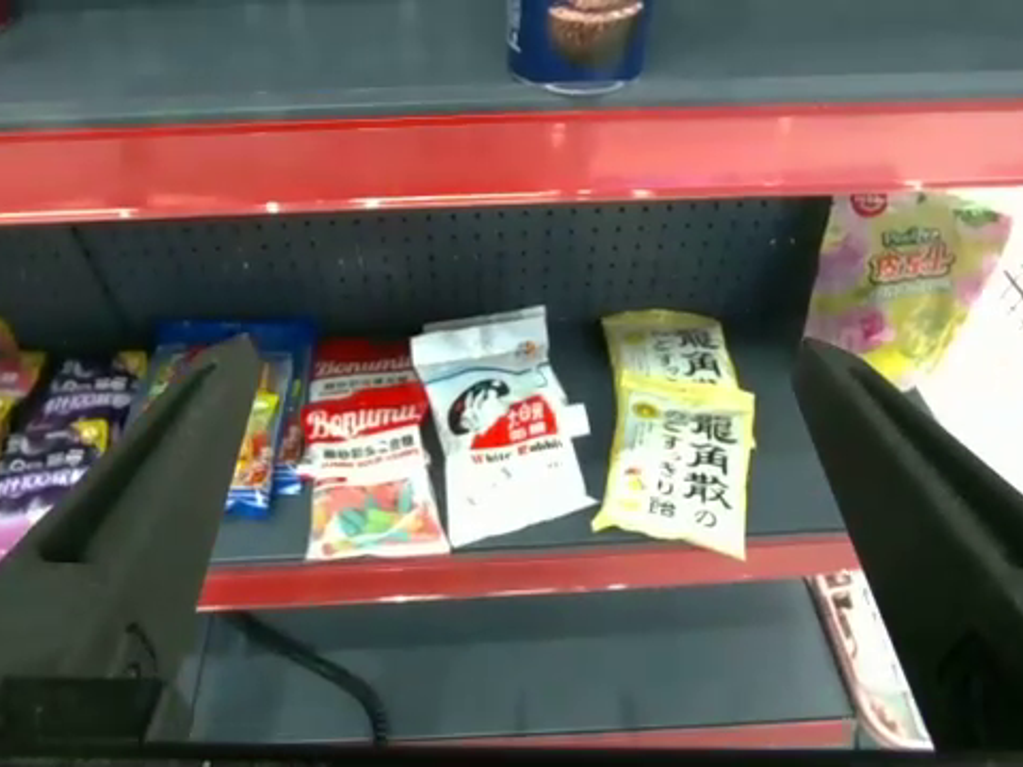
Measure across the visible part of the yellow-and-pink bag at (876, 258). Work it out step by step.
Actual size ≈ 16.9 cm
Edges: (824, 232), (970, 307)
Size in pixels = sqrt((970 - 824)^2 + (307 - 232)^2) = 164 px
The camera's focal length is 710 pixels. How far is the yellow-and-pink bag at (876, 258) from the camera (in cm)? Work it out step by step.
Distance from the camera = focal length * actual size / size in pixels = 710 * 16.9 / 164 = 73.2 cm
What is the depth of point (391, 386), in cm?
71.8
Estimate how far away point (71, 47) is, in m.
0.38
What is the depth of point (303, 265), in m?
0.76
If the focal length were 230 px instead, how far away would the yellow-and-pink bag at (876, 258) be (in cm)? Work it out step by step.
Distance from the camera = focal length * actual size / size in pixels = 230 * 16.9 / 164 = 23.7 cm
